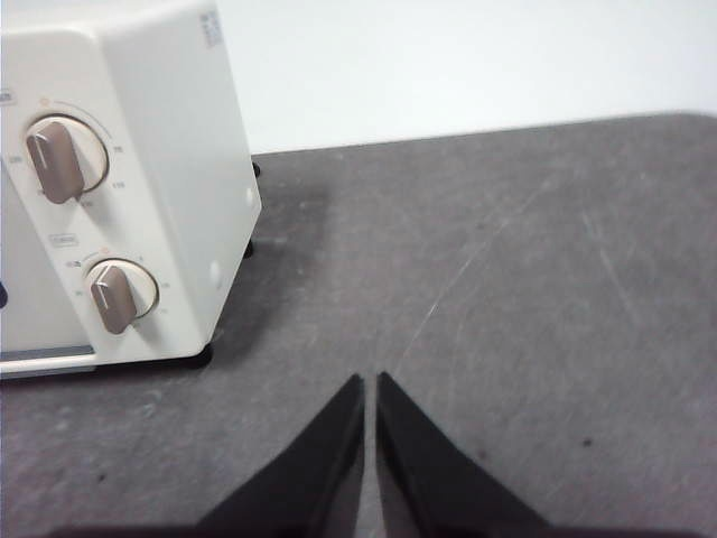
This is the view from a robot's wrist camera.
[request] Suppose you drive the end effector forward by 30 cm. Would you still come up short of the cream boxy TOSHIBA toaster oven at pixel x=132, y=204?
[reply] no
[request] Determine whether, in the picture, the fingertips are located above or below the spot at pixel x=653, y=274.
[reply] below
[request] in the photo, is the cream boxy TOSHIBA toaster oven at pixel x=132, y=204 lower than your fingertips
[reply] no
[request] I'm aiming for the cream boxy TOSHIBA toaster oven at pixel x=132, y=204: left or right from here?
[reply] left
